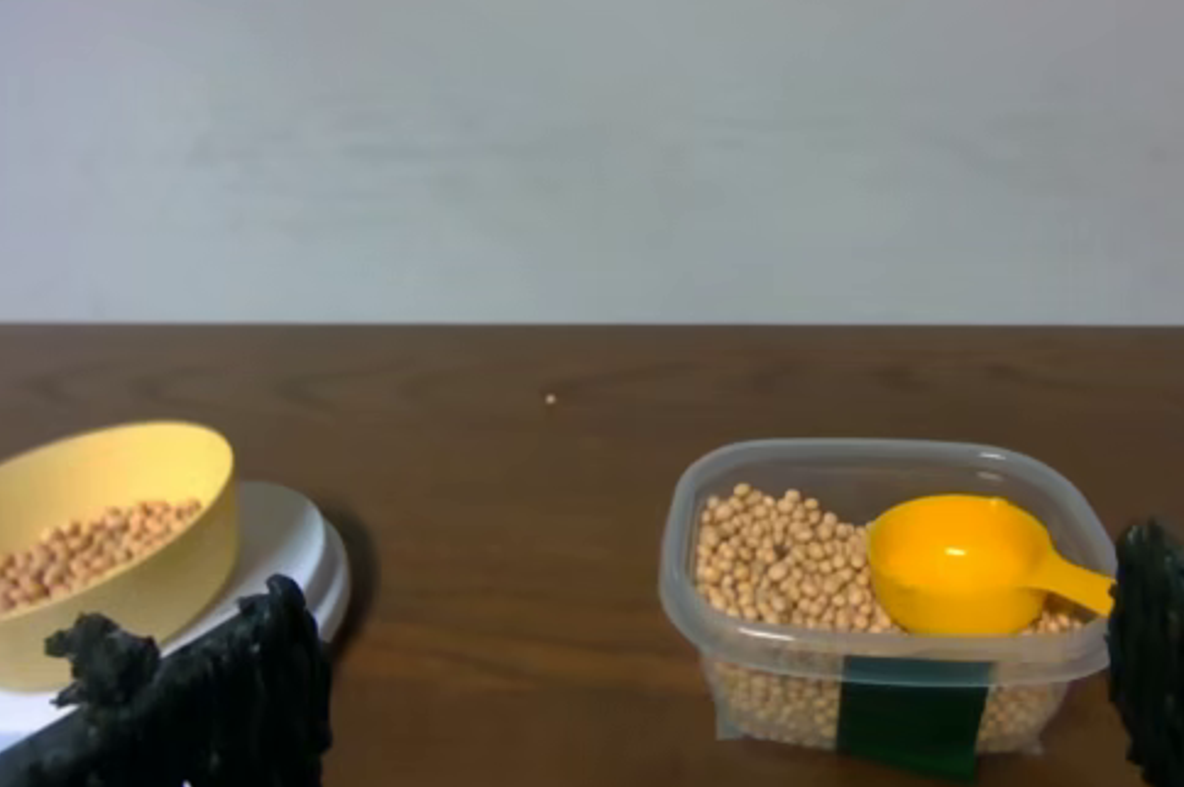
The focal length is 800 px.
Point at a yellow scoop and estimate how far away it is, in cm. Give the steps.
Pixel: (969, 568)
Endpoints: (872, 564), (1075, 564)
Span in pixels = 1075 − 872 = 203 px
Actual span ≈ 6.9 cm
Depth = focal length × actual span / span in pixels = 800 × 6.9 / 203 = 27.2 cm
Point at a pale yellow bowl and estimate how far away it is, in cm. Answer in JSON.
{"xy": [143, 460], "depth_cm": 35.1}
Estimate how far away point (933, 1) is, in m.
0.52
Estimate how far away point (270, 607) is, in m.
0.09
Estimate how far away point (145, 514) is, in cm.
34.8
